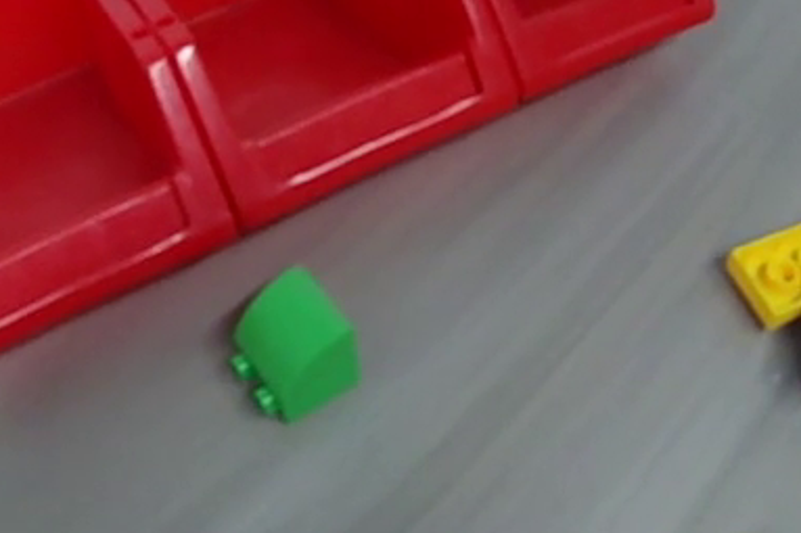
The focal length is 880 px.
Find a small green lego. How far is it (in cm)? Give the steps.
Pixel: (300, 354)
Opposite edges: (255, 299), (330, 399)
Span in the image = √((330 - 255)² + (399 - 299)²) = 125 px
True span ≈ 4.1 cm
Distance = focal length × true span / span in the image = 880 × 4.1 / 125 = 28.9 cm
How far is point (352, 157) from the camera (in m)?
0.310
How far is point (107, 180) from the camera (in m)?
0.358
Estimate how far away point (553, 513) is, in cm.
24.6
